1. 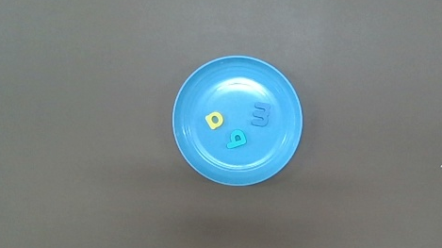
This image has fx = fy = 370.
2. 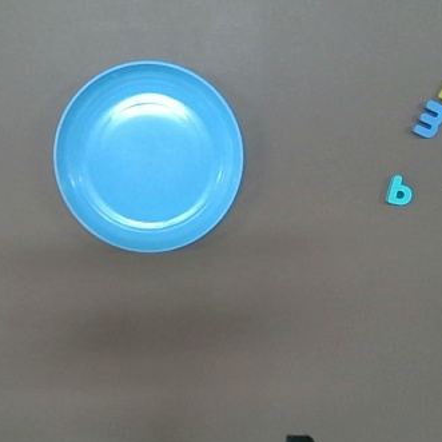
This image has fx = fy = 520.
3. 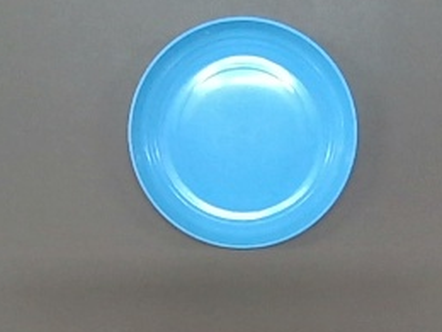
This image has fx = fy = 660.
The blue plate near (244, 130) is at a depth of 0.586 m.
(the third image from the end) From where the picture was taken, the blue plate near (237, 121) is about 0.573 m away.
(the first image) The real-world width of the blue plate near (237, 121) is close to 0.199 m.
